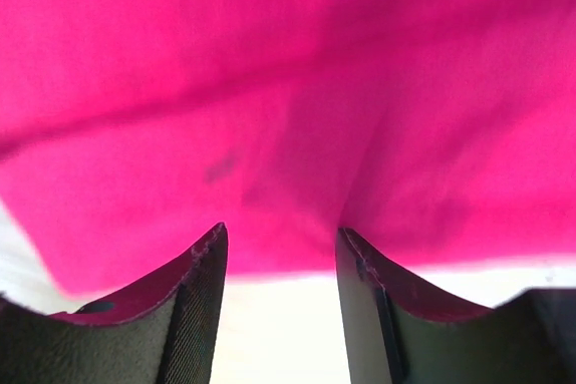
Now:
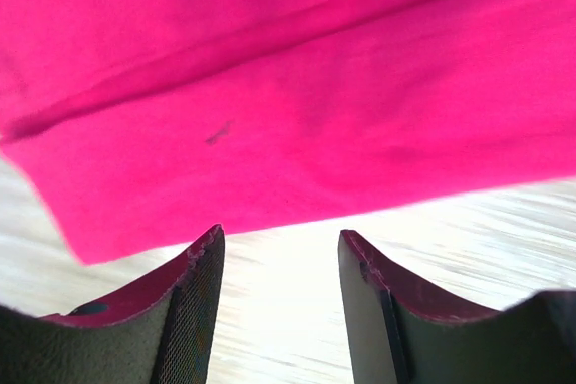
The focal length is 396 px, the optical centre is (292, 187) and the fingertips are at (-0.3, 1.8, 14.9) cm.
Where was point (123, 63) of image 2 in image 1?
[100, 79]
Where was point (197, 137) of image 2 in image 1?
[193, 168]
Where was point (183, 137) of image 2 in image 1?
[178, 167]
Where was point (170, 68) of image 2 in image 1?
[158, 86]
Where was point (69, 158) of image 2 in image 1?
[47, 185]
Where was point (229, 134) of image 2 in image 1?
[231, 168]
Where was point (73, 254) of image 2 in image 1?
[57, 283]
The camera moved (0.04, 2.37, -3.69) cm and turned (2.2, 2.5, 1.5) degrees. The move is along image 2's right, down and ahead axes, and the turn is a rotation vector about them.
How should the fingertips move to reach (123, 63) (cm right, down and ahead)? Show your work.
Same point in image 1: (100, 79)
Lens distortion: small
Without the rotation = (100, 79) rotated by (-2.2, -2.5, -1.5) degrees = (78, 98)
Disparity in x = 78 - 123 = -45 px
Pixels from centre = 78 - 292 = -214 px
Depth = (focal length * move right - pixels from centre * move ahead) / disparity = (396 * 0.04 - (-214) * (-3.69)) / (-45) = (15.84 - 789.66) / (-45) = -773.82 / (-45) = 17.2 cm
Right of the camera = (x - centre x) * depth / focal length = (123 - 292) * 17.2 / 396 = -7.3 cm
Down from the camera = (y - centre y) * depth / focal length = (63 - 187) * 17.2 / 396 = -5.4 cm
From the fingertips = (right, down, depth) - fingertips = (-7.3, -5.4, 17.2) - (-0.3, 1.8, 14.9) = (-7.0, -7.2, 2.3) cm
Between the fingers? no
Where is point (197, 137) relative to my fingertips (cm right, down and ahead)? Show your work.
Same point in image 1: (193, 168)
Lens distortion: small
Without the rotation = (193, 168) rotated by (-2.2, -2.5, -1.5) degrees = (174, 186)
Disparity in y = 186 - 137 = 49 px
Pixels from centre = 186 - 187 = -1 px
Depth = (focal length * move down - pixels from centre * move ahead) / disparity = (396 * 2.37 - (-1) * (-3.69)) / 49 = (938.52 - 3.69) / 49 = 934.83 / 49 = 19.1 cm
Right of the camera = (x - centre x) * depth / focal length = (197 - 292) * 19.1 / 396 = -4.6 cm
Down from the camera = (y - centre y) * depth / focal length = (137 - 187) * 19.1 / 396 = -2.4 cm
From the fingertips = (right, down, depth) - fingertips = (-4.6, -2.4, 19.1) - (-0.3, 1.8, 14.9) = (-4.3, -4.2, 4.2) cm
Between the fingers? no
